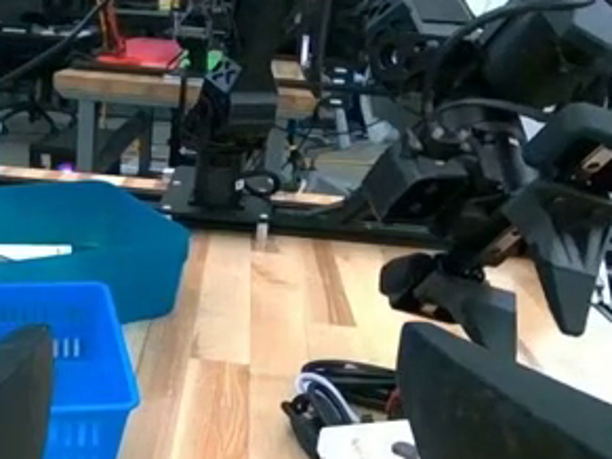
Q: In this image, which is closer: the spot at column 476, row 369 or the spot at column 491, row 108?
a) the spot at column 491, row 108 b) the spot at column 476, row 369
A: b) the spot at column 476, row 369
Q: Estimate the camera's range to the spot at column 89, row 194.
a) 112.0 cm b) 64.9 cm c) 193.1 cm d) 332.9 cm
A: b) 64.9 cm
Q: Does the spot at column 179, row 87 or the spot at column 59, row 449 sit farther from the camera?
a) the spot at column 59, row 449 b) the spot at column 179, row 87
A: b) the spot at column 179, row 87
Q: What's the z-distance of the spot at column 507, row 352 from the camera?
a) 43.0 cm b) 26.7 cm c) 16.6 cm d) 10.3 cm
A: a) 43.0 cm
